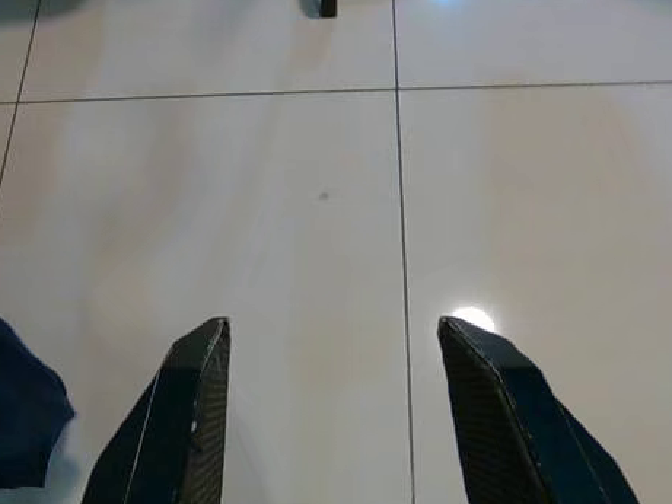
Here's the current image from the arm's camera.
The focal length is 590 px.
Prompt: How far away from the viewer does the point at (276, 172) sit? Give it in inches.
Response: 32.7 inches.

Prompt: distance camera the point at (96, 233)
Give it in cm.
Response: 80.7 centimeters.

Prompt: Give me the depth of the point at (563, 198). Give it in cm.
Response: 82.6 centimeters.

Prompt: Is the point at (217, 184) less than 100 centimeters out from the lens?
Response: Yes.

